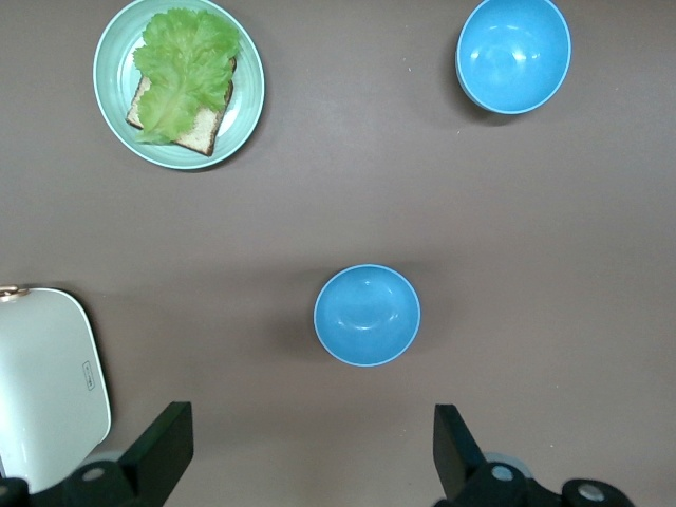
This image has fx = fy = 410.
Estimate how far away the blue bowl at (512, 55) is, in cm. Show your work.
Physical size ≈ 12.8 cm
Edge pixels: (456, 57), (569, 57)
Apparent size = 569 − 456 = 113 px
Distance = focal length × physical size / apparent size = 410 × 12.8 / 113 = 46.4 cm
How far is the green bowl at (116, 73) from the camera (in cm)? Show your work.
Physical size ≈ 19.7 cm
Edge pixels: (94, 85), (263, 85)
Apparent size = 263 − 94 = 169 px
Distance = focal length × physical size / apparent size = 410 × 19.7 / 169 = 47.8 cm
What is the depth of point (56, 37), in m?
0.486
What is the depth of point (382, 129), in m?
0.520
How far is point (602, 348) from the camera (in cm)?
58.6
